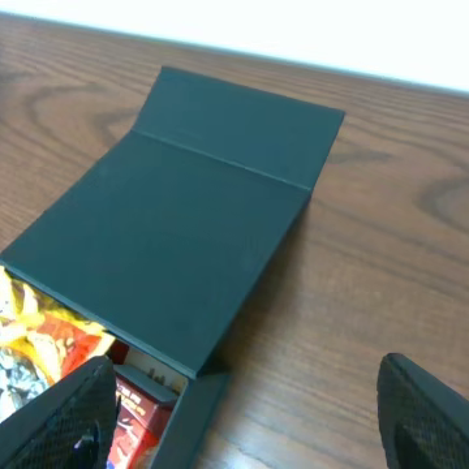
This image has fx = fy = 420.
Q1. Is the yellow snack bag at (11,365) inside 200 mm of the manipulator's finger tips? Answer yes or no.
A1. no

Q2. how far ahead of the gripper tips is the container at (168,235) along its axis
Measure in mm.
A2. 241 mm

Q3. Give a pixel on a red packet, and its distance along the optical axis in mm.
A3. (134,404), 288 mm

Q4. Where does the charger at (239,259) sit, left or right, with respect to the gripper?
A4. not in the image

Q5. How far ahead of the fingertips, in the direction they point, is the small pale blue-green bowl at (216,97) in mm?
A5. not in frame

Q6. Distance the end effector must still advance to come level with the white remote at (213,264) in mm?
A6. white remote not visible

